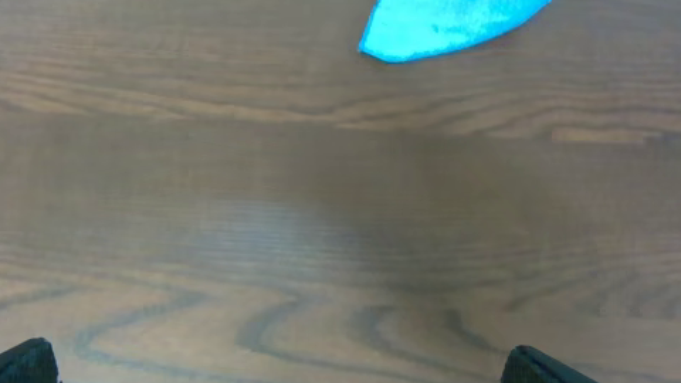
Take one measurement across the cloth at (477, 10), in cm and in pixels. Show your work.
Real size ~ 18.0 cm
Endpoints: (373, 10), (538, 10)
Size in pixels = 538 - 373 = 165 px
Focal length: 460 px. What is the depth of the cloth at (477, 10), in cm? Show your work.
Depth = focal length * real size / size in pixels = 460 * 18.0 / 165 = 50.2 cm
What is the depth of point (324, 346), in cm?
37.5
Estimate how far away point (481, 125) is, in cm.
47.1
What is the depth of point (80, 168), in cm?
43.7
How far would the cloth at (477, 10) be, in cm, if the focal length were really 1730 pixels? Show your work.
Depth = focal length * real size / size in pixels = 1730 * 18.0 / 165 = 188.7 cm
